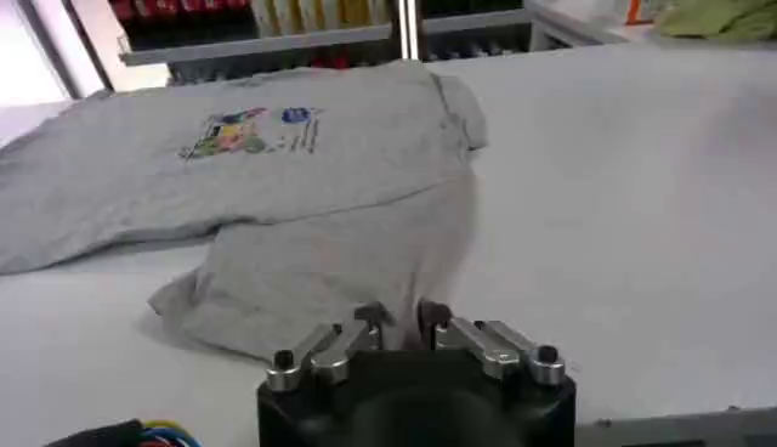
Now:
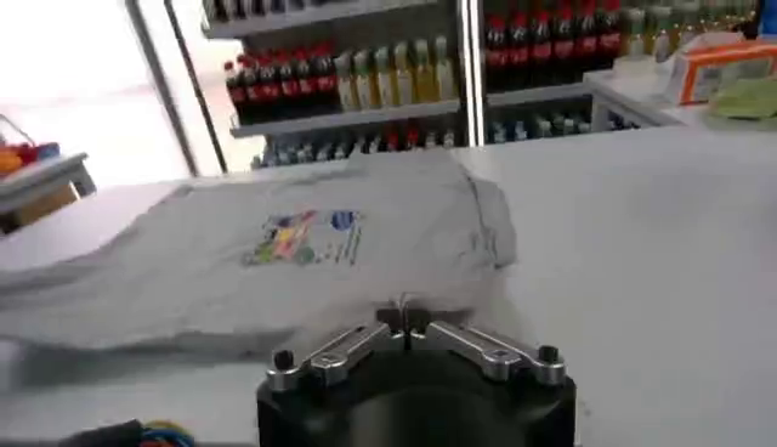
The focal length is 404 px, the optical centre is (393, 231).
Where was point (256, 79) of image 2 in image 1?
out of view
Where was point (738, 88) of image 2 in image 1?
[688, 2]
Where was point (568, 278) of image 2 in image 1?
[528, 202]
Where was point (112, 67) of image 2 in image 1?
out of view
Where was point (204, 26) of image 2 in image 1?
out of view
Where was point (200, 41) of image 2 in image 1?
out of view
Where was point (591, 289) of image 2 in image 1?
[556, 214]
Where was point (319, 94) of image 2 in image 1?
[228, 11]
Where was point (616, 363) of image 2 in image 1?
[596, 301]
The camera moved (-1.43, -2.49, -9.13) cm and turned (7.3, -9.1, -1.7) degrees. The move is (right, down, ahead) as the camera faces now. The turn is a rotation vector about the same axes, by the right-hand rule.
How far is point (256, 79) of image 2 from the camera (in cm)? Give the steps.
In image 1: out of view, so can't triangulate
Depth by eye: about 149.8 cm
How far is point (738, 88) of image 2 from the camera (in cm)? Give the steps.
In image 1: (688, 2)
Lens distortion: small
With the camera's turn undone = (688, 2) rotated by (-7.3, 9.1, 1.7) degrees = (782, 50)
Parallax in x = 782 - 738 = 44 px
Pixels from centre = 782 - 393 = 389 px
Depth = (focal length * move right - pixels from centre * move ahead) / parallax = (404 * (-1.43) - 389 * (-9.13)) / 44 = (-577.72 - (-3551.57)) / 44 = 2973.85 / 44 = 67.6 cm
